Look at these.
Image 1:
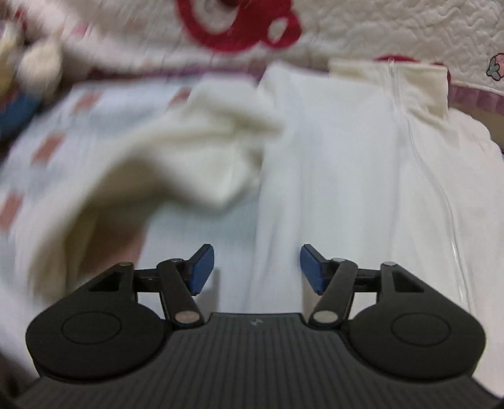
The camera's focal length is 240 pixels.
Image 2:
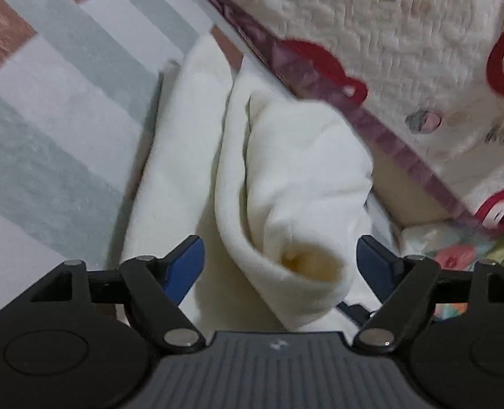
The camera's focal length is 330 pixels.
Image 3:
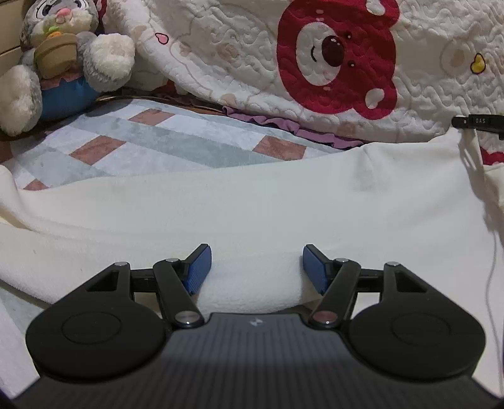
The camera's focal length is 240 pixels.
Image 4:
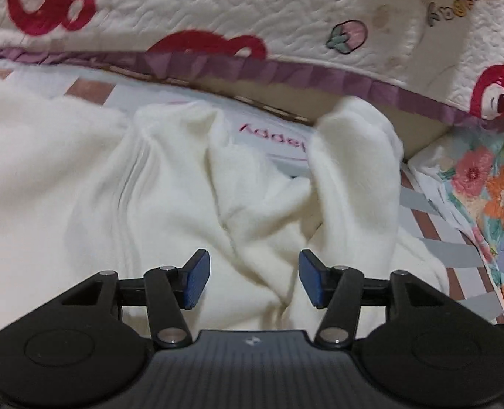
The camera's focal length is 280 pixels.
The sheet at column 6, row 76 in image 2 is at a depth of 17.3 cm.
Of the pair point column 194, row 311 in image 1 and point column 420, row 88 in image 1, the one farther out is point column 420, row 88 in image 1.
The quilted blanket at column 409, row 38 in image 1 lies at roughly 26.3 cm from the camera.
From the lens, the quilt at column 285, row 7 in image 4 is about 34.4 cm away.
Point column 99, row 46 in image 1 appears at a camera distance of 34.6 cm.
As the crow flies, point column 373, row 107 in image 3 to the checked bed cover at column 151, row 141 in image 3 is 35.5 cm.
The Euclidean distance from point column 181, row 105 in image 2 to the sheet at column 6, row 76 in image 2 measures 14.2 cm.
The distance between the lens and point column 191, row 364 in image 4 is 5.5 cm.
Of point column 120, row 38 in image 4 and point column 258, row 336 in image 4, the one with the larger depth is point column 120, row 38 in image 4.
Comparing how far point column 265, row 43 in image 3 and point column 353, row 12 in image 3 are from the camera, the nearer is point column 353, row 12 in image 3.
